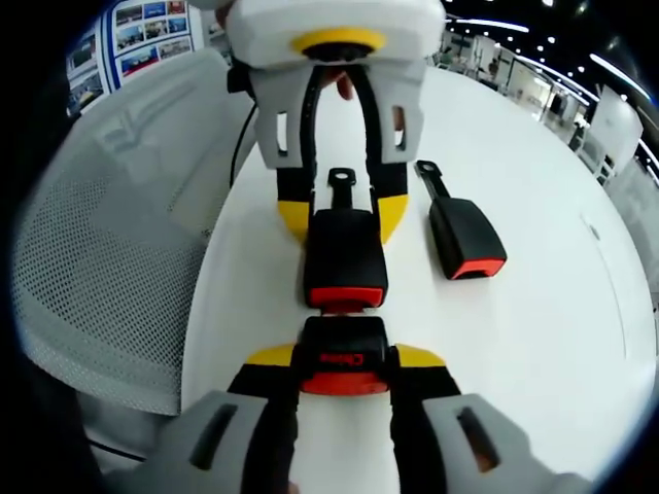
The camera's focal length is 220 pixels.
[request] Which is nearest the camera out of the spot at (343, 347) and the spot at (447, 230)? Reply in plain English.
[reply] In the depth comparison of the spot at (343, 347) and the spot at (447, 230), the closer one is the spot at (343, 347).
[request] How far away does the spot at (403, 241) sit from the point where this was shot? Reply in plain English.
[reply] The z-distance from the camera to the spot at (403, 241) is 6.9 inches.
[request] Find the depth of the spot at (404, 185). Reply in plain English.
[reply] The estimated depth of the spot at (404, 185) from the camera is 5.1 inches.
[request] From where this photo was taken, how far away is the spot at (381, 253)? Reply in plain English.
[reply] The image puts the spot at (381, 253) at a depth of 5.5 inches.
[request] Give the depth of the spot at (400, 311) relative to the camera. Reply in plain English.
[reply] Looking through the camera, the spot at (400, 311) is about 5.7 inches away.
